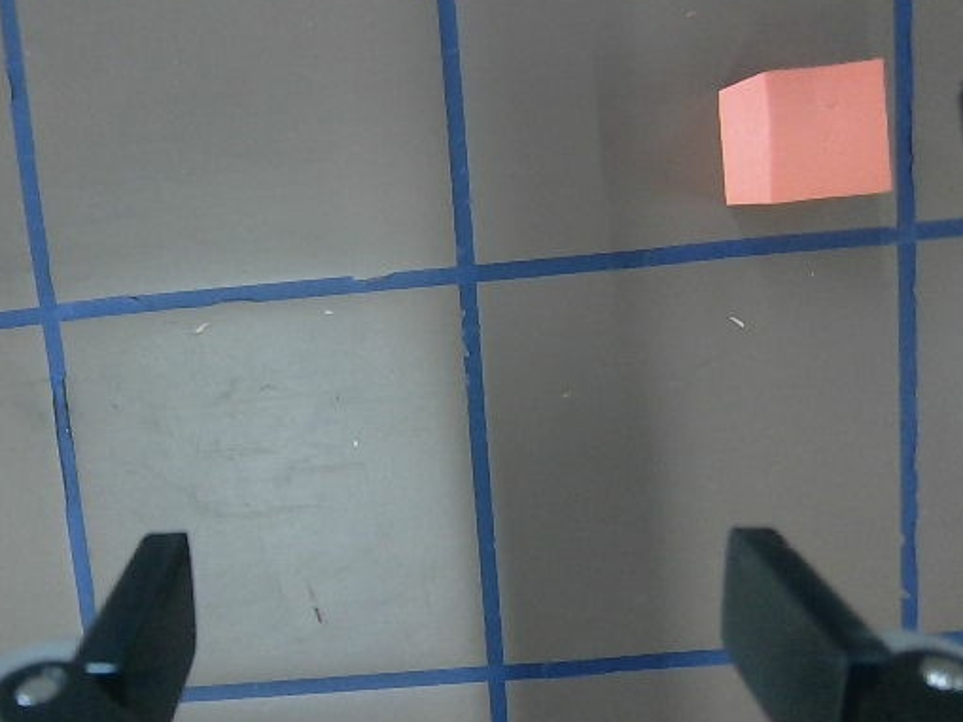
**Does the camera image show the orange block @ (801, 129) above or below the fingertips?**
above

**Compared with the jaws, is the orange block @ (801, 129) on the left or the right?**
right

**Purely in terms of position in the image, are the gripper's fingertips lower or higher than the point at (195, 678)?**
higher

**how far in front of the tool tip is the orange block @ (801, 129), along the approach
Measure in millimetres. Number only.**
286

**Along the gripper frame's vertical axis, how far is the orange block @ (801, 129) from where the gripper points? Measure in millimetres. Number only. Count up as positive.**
79

